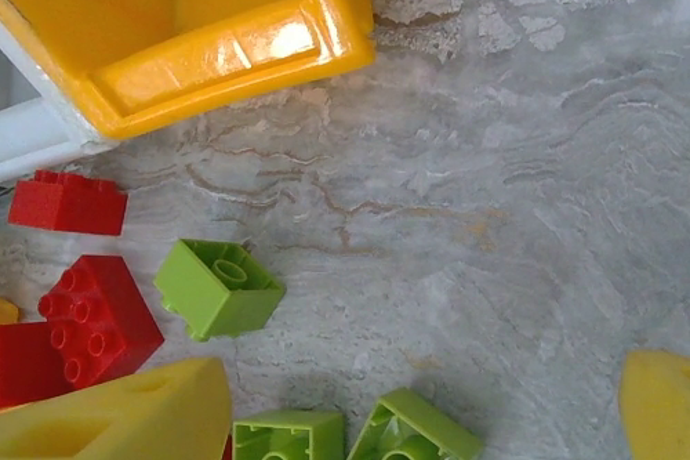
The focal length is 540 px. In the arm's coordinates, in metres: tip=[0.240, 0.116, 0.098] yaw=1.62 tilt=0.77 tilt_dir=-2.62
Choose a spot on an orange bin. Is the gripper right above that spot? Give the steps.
Orange bin: at (225, 51)
Spot straight below the gripper: (533, 343)
Error right in the picture ~ -0.089 m
Error up in the picture ~ 0.099 m
Picture right, in the arm's axes = (cos(yaw), sin(yaw)) = (cos(1.62), sin(1.62)) = (-0.049, 0.999)
Picture up, in the arm's axes = (-sin(yaw), cos(yaw)) = (-0.999, -0.049)
Move = error right * picture right + error up * picture up = -0.089 * (-0.049, 0.999) + 0.099 * (-0.999, -0.049) = (-0.095, -0.094) m
Target = tip + move = (0.240, 0.116) + (-0.095, -0.094) = (0.145, 0.022) m
Distance to move = sqrt((-0.095)**2 + (-0.094)**2) = 0.134 m
Lined up (within 0.02 m)? 0.134 >= 0.02, so no
